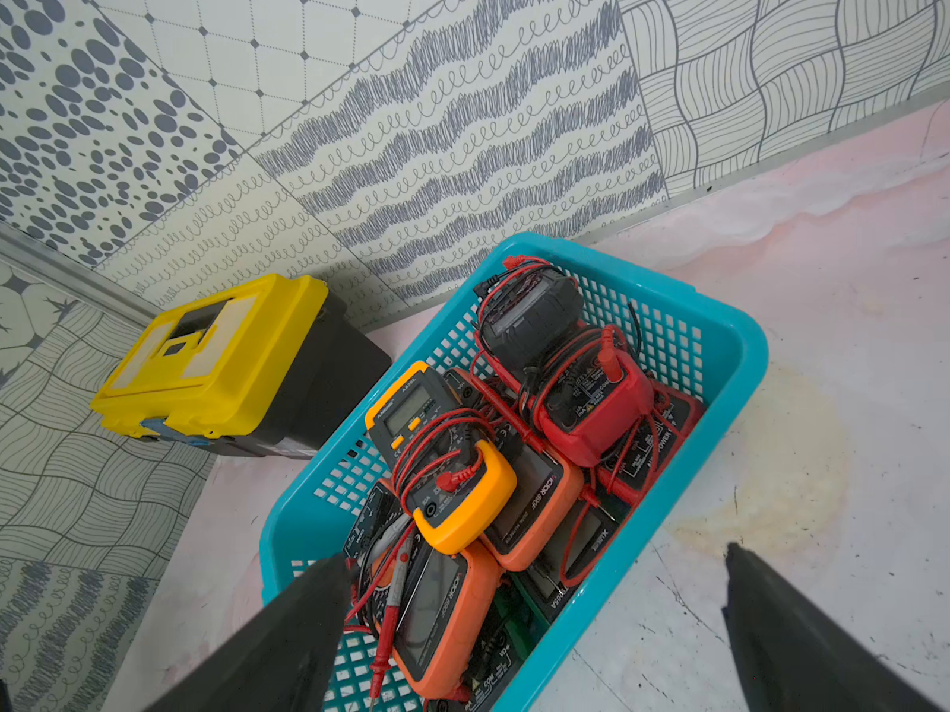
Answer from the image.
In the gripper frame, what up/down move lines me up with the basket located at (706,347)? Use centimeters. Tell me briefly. Shift 2.9 centimeters down.
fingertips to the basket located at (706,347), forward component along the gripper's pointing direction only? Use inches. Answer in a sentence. Only counting the approach direction, the basket located at (706,347) is forward of the fingertip plane by 6.8 inches.
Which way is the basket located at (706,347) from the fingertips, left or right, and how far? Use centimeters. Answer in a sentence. For the fingers to line up with the basket located at (706,347), the hand should shift 11.5 centimeters right.
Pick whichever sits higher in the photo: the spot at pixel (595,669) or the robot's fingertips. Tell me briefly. The robot's fingertips are higher in the photo.
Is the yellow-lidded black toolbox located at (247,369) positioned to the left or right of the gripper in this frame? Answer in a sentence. To grasp the yellow-lidded black toolbox located at (247,369), the jaws have to slide left.
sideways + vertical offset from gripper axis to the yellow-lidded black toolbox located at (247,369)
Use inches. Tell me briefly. Shift 11.0 inches left and 4.1 inches down.
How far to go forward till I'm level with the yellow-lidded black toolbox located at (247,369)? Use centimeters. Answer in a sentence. The fingertips would come level with the yellow-lidded black toolbox located at (247,369) after a forward move of 27.8 centimeters.
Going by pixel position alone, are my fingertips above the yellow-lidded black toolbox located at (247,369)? No.
